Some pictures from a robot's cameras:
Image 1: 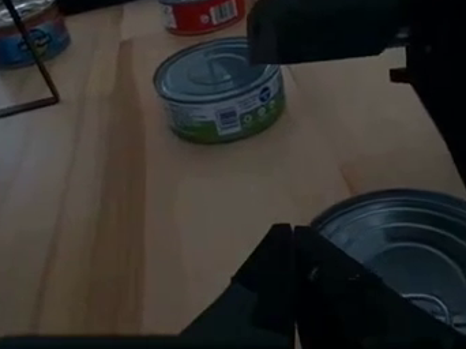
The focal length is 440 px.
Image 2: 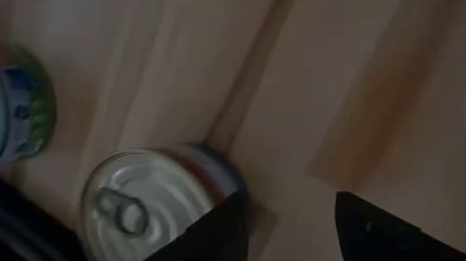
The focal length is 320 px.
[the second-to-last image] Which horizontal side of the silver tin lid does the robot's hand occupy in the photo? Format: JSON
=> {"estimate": "left"}
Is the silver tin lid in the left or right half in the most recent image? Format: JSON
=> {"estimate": "left"}
